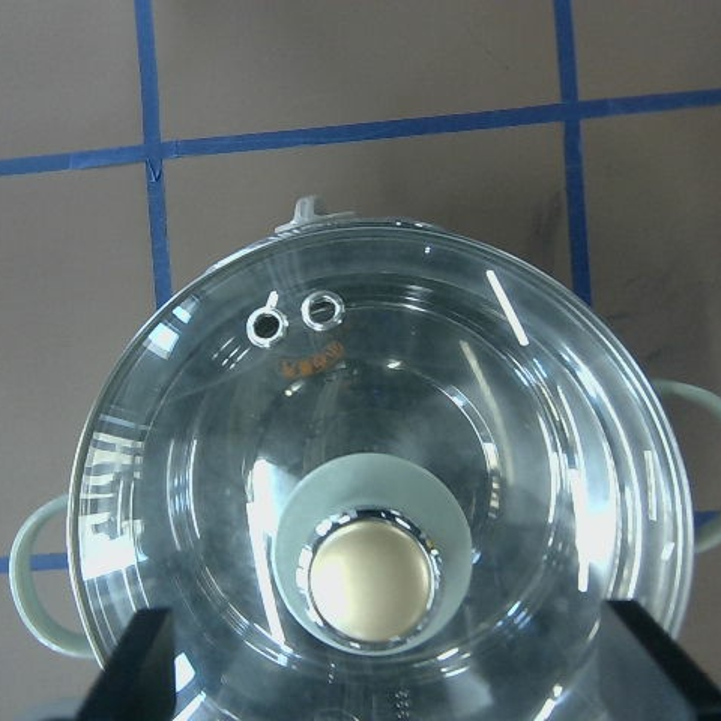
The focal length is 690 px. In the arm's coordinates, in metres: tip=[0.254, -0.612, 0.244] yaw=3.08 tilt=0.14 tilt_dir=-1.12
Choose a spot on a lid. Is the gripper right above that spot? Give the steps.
Lid: at (347, 517)
Going straight down, the gripper lands at: (381, 559)
Error right in the image ≈ -0.010 m
Error up in the image ≈ 0.012 m
Image right, in the arm's axes = (cos(yaw), sin(yaw)) = (cos(3.08), sin(3.08)) = (-0.998, 0.062)
Image up, in the arm's axes = (-sin(yaw), cos(yaw)) = (-0.062, -0.998)
Move = error right × image right + error up × image up = -0.010 × (-0.998, 0.062) + 0.012 × (-0.062, -0.998) = (0.009, -0.013) m
New position = tip + move = (0.254, -0.612) + (0.009, -0.013) = (0.263, -0.625) m
Distance to move = √(0.009² + (-0.013)²) = 0.016 m
Lined up (within 0.02 m)? 0.016 < 0.02, so yes
